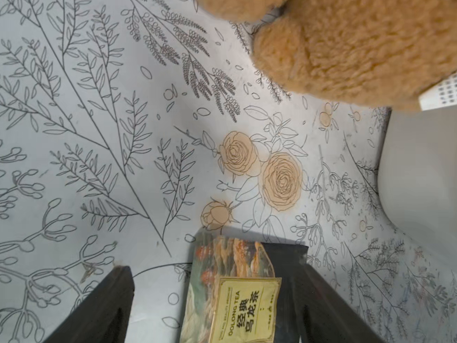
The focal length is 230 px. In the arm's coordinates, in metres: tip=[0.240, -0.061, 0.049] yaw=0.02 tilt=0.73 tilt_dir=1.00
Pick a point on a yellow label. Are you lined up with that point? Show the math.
Yellow label: at (244, 318)
Spot straight below the gripper: (175, 247)
Offset right in the image ≈ 0.042 m
Offset up in the image ≈ -0.042 m
Image right, in the arm's axes = (cos(yaw), sin(yaw)) = (cos(0.02), sin(0.02)) = (1.000, 0.020)
Image up, in the arm's axes = (-sin(yaw), cos(yaw)) = (-0.020, 1.000)
Move = offset right · image right + offset up · image up = 0.042 · (1.000, 0.020) + (-0.042) · (-0.020, 1.000) = (0.043, -0.041) m
New position = tip + move = (0.240, -0.061) + (0.043, -0.041) = (0.283, -0.102) m
Length of the move = √(0.043² + (-0.041)²) = 0.059 m
Lined up (within 0.02 m)? 0.059 ≥ 0.02, so no
